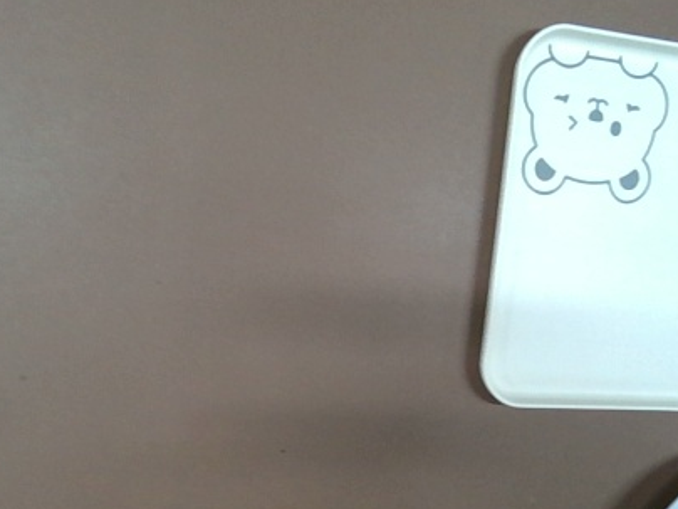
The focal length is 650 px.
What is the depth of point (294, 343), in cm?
44.8
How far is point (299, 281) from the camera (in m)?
0.442
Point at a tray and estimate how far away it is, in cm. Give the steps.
Pixel: (663, 272)
Edge pixels: (658, 409), (666, 43)
Apparent size = √((666 - 658)² + (409 - 43)²) = 366 px
Actual size ≈ 27.2 cm
Depth = focal length × actual size / apparent size = 650 × 27.2 / 366 = 48.3 cm
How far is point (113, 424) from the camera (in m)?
0.433
